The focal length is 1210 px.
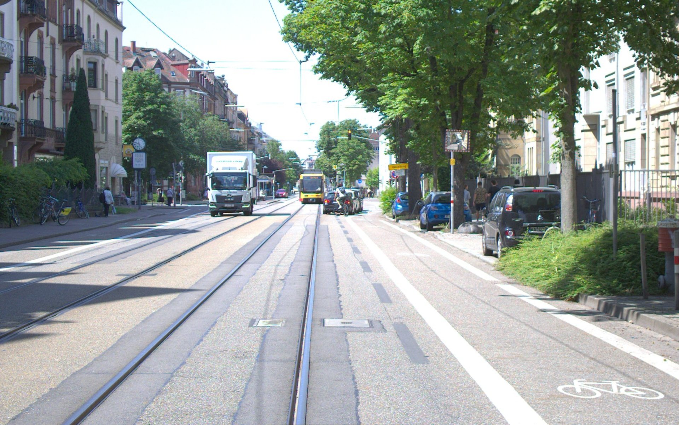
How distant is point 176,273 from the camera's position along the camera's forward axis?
21429 mm

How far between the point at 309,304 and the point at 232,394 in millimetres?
6938

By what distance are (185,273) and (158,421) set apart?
44.2ft

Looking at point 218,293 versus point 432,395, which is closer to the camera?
point 432,395

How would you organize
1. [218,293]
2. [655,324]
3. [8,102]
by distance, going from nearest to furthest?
[655,324] < [218,293] < [8,102]

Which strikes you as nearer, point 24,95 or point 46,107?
point 24,95

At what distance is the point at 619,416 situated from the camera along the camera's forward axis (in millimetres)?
8442

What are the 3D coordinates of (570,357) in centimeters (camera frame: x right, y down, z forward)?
(223, 141, 1158)

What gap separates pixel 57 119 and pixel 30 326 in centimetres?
6437

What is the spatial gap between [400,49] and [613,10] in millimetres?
19639

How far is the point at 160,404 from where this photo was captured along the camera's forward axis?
861cm

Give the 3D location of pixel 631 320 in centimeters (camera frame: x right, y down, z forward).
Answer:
(367, 139, 1509)

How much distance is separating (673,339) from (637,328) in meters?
1.18

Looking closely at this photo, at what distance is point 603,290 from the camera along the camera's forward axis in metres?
17.5

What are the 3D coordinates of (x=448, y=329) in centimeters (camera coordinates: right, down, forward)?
(126, 135, 1363)

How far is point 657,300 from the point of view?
16.5 metres

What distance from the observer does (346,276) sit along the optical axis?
21.3 meters

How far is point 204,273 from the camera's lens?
21.5 metres

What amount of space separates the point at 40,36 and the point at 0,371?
64071 mm

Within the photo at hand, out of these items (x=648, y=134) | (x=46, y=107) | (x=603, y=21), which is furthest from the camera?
(x=46, y=107)

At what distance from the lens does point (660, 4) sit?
23.0 m

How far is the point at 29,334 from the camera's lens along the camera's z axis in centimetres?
1266
